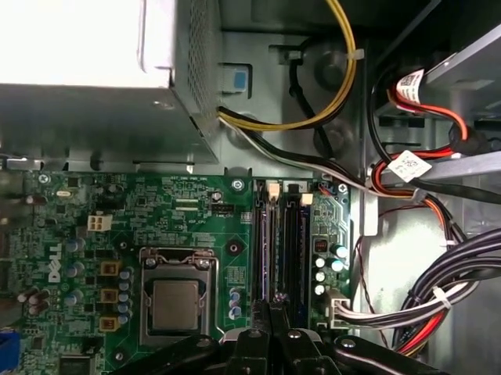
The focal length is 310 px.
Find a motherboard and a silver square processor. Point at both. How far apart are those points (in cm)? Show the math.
Motherboard: at (122, 265), depth ≈ 20.9 cm
Silver square processor: at (174, 304), depth ≈ 20.4 cm
Offset across the image ≈ 4.4 cm
Depth offset = 20.9 − 20.4 = 0.5 cm
Distance = √(offset across the image² + depth offset²) = √(4.4² + 0.5²) = 4.4 cm
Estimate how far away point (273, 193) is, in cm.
20.3
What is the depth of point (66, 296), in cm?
20.5
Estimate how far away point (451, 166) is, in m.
0.129
